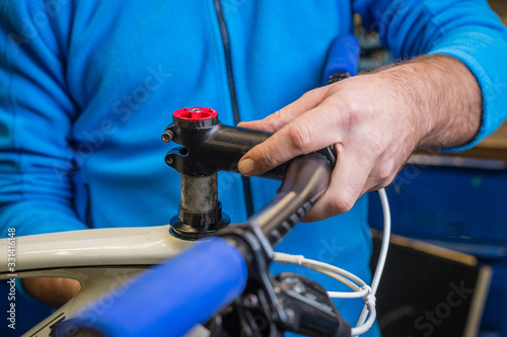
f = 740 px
Question: What gripper opening do I need for the blue handlebar foam grip at x=343, y=56? No need to be exact. Use a full sentence.
Answer: The true width of the blue handlebar foam grip at x=343, y=56 is 0.03 m.

Question: Report the depth value at the blue handlebar foam grip at x=343, y=56. No need to be exact. Use a full sentence.
Answer: Seen from the camera, the blue handlebar foam grip at x=343, y=56 lies at a depth of 0.76 m.

Question: What's the physical length of the red top cap at x=195, y=113? No need to be exact. Use a full sentence.
Answer: The object referred to as the red top cap at x=195, y=113 is roughly 0.04 m long.

